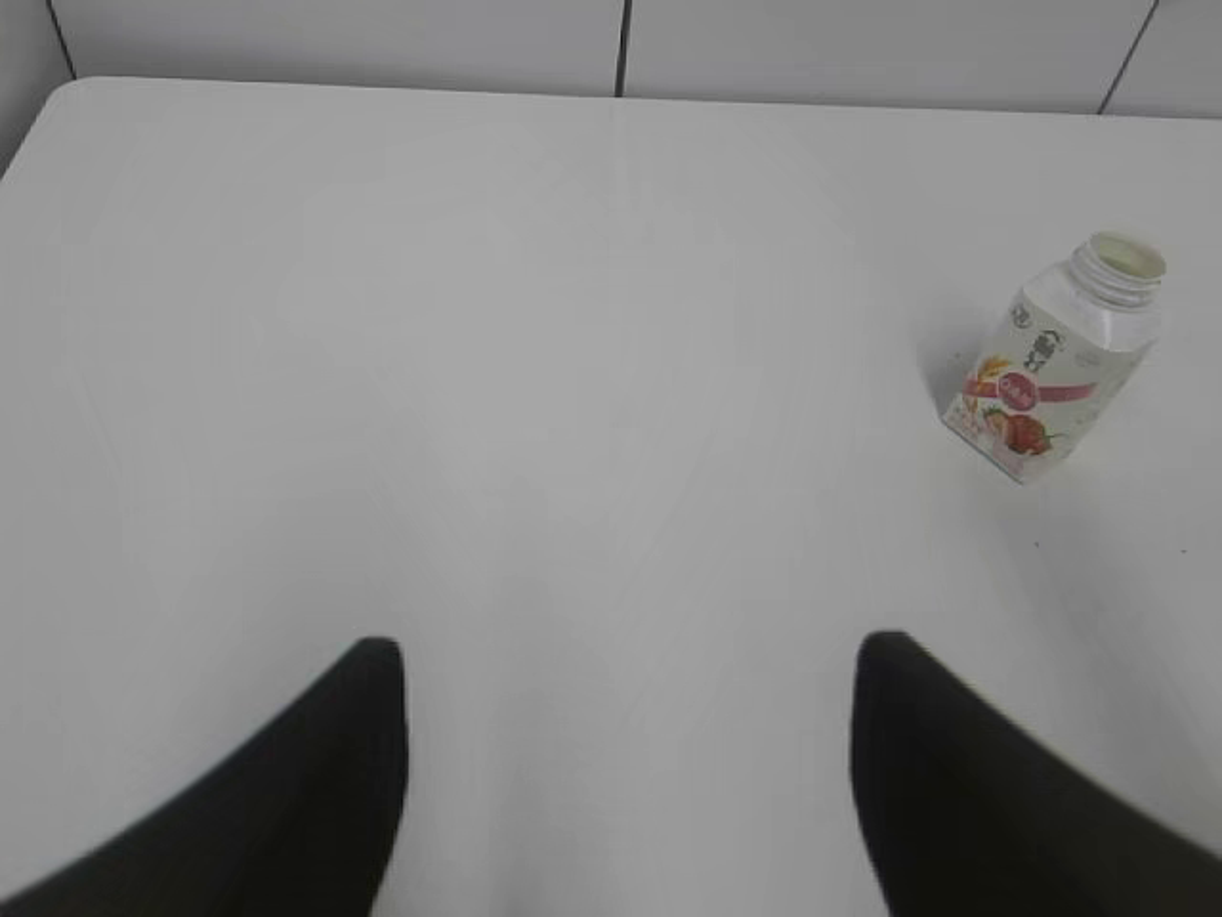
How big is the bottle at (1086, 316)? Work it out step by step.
Real size ≈ 11.9 cm
Opposite edges: (984, 453), (1142, 242)
Apparent size = √((1142 − 984)² + (453 − 242)²) = 264 px
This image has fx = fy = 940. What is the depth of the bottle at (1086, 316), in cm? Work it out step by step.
Distance = focal length × real size / apparent size = 940 × 11.9 / 264 = 42.4 cm
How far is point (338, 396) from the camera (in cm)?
47.9
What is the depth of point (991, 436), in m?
0.457
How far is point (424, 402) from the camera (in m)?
0.479
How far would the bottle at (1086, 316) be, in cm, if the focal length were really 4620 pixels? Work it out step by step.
Distance = focal length × real size / apparent size = 4620 × 11.9 / 264 = 208.2 cm
